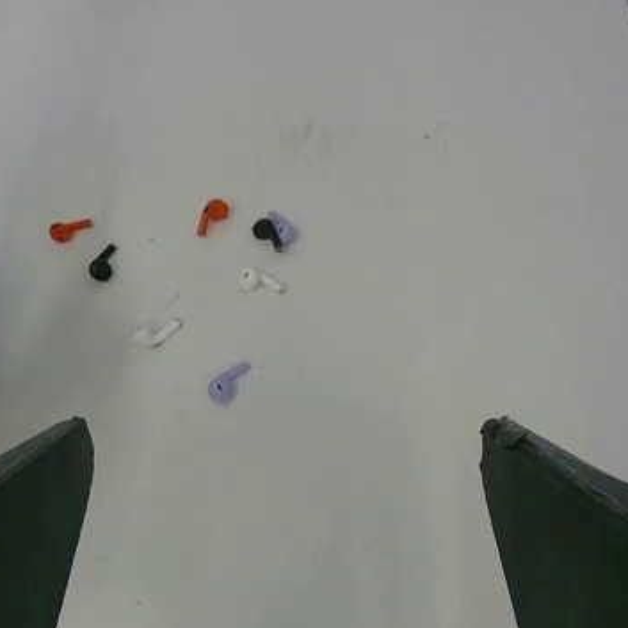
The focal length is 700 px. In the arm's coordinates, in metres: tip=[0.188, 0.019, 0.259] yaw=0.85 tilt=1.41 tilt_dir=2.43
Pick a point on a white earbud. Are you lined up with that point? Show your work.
White earbud: pixel (248, 280)
Where the gripper would land if lowered straight down: (333, 621)
Gap right in the picture ≈ -0.051 m
Gap up in the picture ≈ 0.222 m
Picture right, in the arm's axes = (cos(yaw), sin(yaw)) = (cos(0.85), sin(0.85)) = (0.660, 0.751)
Picture up, in the arm's axes = (-sin(yaw), cos(yaw)) = (-0.751, 0.660)
Move = gap right × picture right + gap up × picture up = -0.051 × (0.660, 0.751) + 0.222 × (-0.751, 0.660) = (-0.200, 0.108) m
Goal = tip + move = (0.188, 0.019) + (-0.200, 0.108) = (-0.012, 0.127) m
Distance to move = √((-0.200)² + 0.108²) = 0.227 m
Lined up (within 0.02 m)? 0.227 ≥ 0.02, so no
